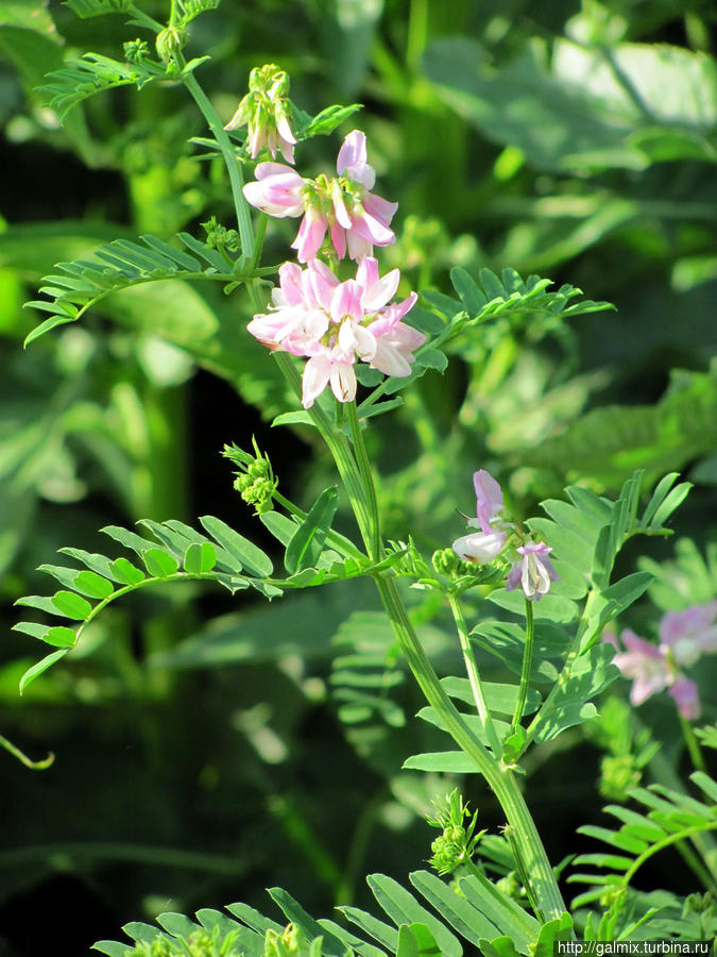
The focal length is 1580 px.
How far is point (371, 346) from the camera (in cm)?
27.2
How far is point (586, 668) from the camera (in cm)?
29.6
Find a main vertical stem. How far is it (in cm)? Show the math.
Position in the image: (479, 758)
Edge pixels: (377, 576), (562, 911)
Size in pixels = √((562 - 377)² + (911 - 576)²) = 383 px
True size ≈ 6.9 cm
Distance = focal length · true size / size in pixels = 1580 · 6.9 / 383 = 28.5 cm
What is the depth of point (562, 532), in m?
0.32
